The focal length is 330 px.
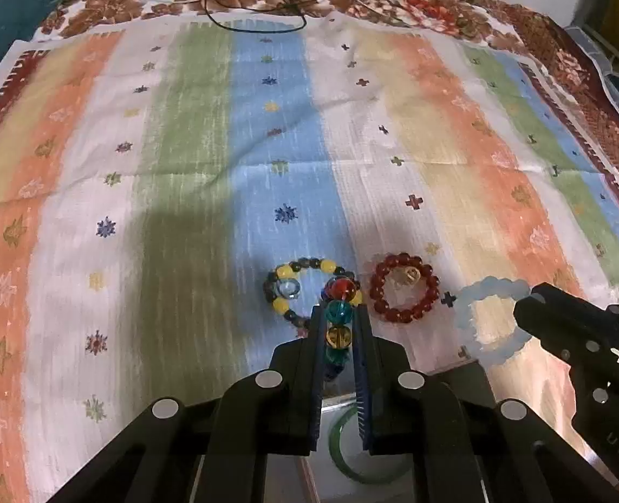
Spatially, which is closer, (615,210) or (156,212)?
(156,212)

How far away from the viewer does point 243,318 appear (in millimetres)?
274

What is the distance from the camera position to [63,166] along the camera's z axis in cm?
31.5

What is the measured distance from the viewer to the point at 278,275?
298mm

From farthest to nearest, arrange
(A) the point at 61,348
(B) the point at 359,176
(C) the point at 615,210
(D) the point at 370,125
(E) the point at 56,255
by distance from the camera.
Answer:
(C) the point at 615,210 → (D) the point at 370,125 → (B) the point at 359,176 → (E) the point at 56,255 → (A) the point at 61,348

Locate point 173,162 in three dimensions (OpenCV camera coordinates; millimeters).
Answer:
(-154, -97, 342)

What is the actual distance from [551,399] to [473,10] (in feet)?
3.187

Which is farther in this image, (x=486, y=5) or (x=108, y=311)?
(x=486, y=5)

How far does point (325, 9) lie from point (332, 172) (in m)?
0.483

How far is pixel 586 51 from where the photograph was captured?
2.328 feet

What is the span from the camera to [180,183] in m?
0.330

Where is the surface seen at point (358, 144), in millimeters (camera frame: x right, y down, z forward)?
(58, -131, 389)

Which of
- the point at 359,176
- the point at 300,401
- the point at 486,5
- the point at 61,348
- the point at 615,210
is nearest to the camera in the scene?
the point at 300,401

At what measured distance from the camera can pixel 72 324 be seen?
0.783 ft

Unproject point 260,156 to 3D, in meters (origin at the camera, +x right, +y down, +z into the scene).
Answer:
(-0.056, -0.105, 0.359)

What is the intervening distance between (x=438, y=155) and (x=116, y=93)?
466mm

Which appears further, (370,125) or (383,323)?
(370,125)

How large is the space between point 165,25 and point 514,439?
711mm

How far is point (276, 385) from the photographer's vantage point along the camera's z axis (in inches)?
2.94

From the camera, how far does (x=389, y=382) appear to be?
0.077 m

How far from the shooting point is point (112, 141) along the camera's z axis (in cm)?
34.3

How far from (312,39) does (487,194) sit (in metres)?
0.403

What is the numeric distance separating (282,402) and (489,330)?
0.963 feet
